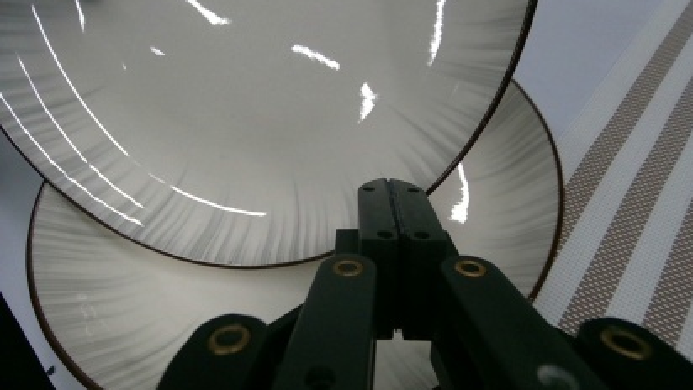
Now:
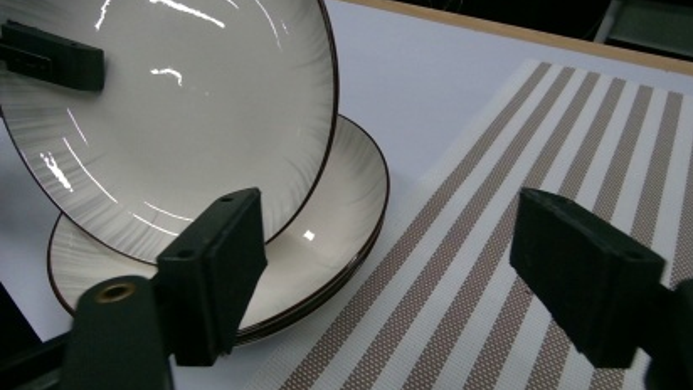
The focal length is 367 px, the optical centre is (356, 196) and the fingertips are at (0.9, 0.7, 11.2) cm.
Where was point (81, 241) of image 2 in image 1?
[76, 218]
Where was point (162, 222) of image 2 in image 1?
[192, 187]
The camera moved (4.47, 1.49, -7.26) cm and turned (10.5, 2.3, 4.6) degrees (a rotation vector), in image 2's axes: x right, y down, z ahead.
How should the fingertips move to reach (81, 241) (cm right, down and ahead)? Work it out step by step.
In image 1: (76, 218)
Lens distortion: small
Corrected for the turn = (76, 218) rotated by (-10.5, -2.3, -4.6) degrees = (47, 314)
Parallax in y = 314 - 241 = 73 px
Pixels from centre = 314 - 196 = 118 px
Depth = (focal length × move down - pixels from centre × move ahead) / parallax = (367 × 1.49 - 118 × (-7.26)) / 73 = (546.83 - (-856.68)) / 73 = 1403.51 / 73 = 19.2 cm
Right of the camera = (x - centre x) × depth / focal length = (81 - 356) × 19.2 / 367 = -14.4 cm
Down from the camera = (y - centre y) × depth / focal length = (241 - 196) × 19.2 / 367 = 2.4 cm
From the fingertips = (right, down, depth) - fingertips = (-14.4, 2.4, 19.2) - (0.9, 0.7, 11.2) = (-15.3, 1.7, 8.0) cm
Would closing now pinch that exact spot? no
